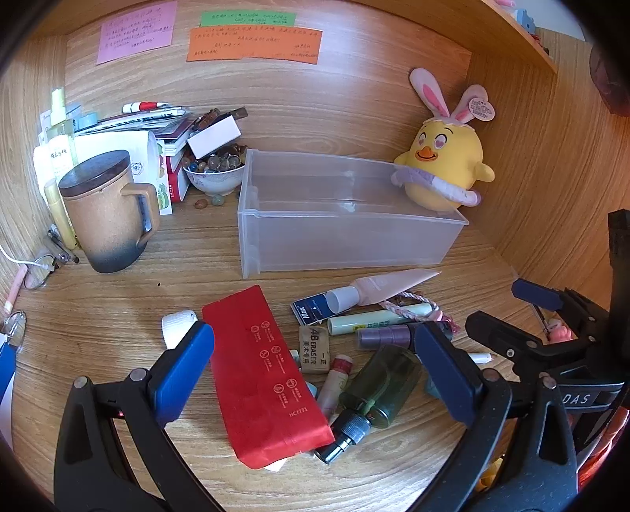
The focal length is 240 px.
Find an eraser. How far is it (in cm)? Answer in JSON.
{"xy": [314, 348], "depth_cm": 17.8}
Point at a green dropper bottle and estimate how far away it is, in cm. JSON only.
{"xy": [377, 382], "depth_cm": 13.5}
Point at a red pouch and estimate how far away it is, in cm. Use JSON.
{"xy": [264, 373], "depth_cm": 13.1}
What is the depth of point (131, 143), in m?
0.187
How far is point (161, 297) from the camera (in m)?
0.198
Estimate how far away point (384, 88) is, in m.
0.349
